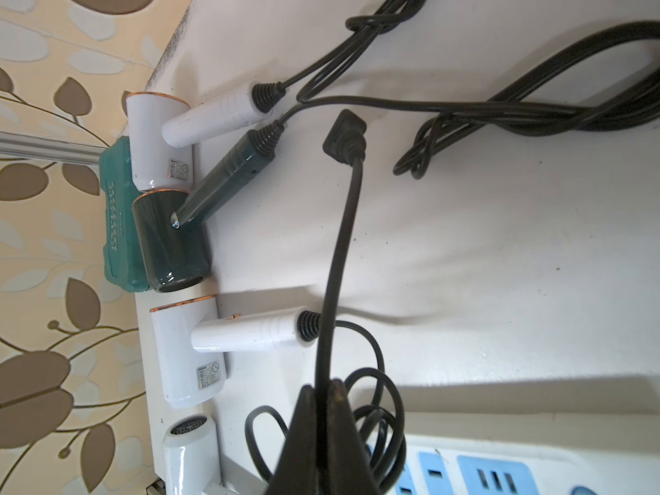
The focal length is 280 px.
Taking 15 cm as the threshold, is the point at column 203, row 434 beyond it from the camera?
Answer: Yes
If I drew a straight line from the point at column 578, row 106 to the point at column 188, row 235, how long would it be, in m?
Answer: Around 0.361 m
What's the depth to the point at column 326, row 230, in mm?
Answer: Around 232 mm
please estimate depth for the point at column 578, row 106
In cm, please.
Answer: Around 13.3 cm
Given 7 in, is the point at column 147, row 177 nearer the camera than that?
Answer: No
